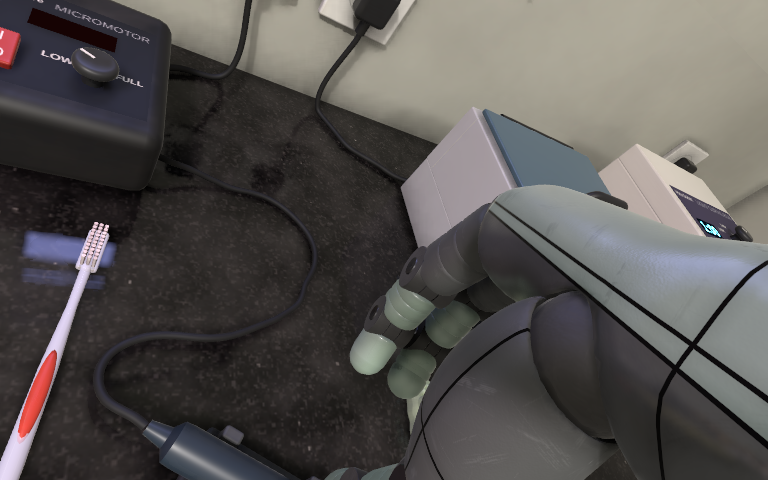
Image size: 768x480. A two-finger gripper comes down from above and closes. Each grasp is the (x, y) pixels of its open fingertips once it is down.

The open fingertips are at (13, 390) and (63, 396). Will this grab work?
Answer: Yes

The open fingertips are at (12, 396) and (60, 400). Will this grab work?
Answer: Yes

